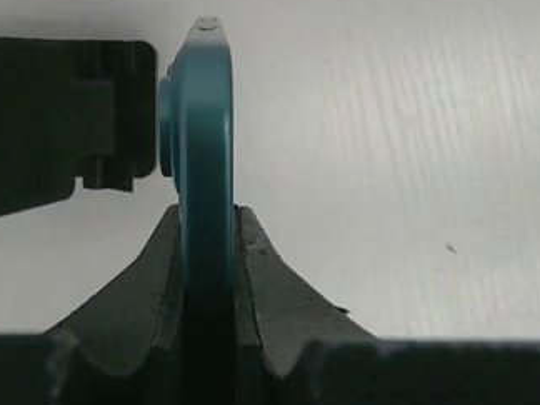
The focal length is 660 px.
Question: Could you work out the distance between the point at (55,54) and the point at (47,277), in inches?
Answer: approximately 5.3 inches

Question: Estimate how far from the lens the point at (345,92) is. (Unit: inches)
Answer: approximately 13.1 inches

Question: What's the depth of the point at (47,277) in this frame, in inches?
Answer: approximately 13.8 inches

